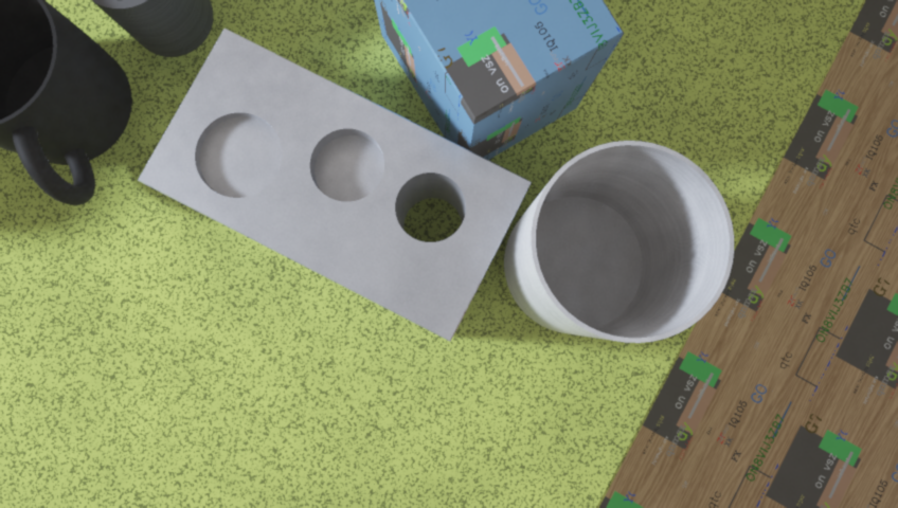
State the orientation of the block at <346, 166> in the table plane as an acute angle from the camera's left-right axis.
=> 27°
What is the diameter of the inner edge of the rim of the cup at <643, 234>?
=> 7.3 centimetres
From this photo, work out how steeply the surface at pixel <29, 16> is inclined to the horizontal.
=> 89°
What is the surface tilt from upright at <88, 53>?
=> 1°
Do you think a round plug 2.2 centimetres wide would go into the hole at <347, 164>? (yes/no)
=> Yes
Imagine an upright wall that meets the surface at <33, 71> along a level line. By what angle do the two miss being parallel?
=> 90°
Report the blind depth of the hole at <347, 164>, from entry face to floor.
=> 1.1 centimetres
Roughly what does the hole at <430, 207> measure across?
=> 3.2 centimetres
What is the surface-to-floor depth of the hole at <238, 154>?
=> 0.6 centimetres
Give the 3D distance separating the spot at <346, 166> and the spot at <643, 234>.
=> 15.7 centimetres
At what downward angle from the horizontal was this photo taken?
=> 84°
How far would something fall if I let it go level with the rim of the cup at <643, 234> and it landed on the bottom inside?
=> 10.5 centimetres
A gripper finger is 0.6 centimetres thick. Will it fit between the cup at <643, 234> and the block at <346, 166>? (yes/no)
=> No
